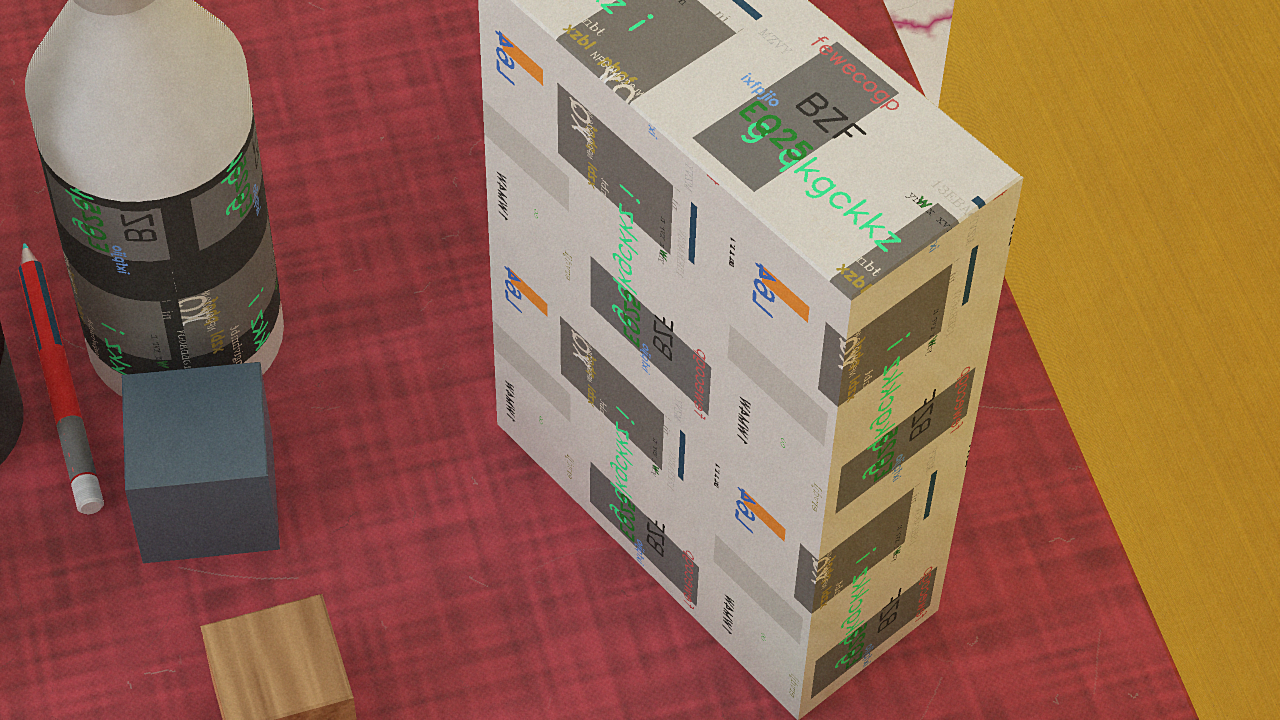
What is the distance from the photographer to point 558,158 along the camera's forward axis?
2.616 ft

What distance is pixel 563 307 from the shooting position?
0.852 m

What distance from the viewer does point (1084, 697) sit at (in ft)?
2.930

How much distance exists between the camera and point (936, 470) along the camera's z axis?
2.714 ft

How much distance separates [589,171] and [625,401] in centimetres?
9.5

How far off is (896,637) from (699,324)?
164 millimetres

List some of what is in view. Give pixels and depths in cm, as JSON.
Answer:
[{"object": "pen", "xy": [60, 384], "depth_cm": 94.7}]

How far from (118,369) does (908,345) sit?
0.309m

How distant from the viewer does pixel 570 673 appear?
0.895m

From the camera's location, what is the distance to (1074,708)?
0.891 metres

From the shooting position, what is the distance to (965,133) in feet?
2.428

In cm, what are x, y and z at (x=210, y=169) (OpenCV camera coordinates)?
(-13.1, -5.8, 86.3)

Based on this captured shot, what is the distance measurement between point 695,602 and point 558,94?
19.9 cm

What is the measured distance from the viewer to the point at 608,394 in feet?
2.828

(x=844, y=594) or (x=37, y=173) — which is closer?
(x=844, y=594)

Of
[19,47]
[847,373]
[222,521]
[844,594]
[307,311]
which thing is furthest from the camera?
[19,47]

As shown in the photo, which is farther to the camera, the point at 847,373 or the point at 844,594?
the point at 844,594

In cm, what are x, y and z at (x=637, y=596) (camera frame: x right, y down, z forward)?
(-0.1, 7.6, 91.2)
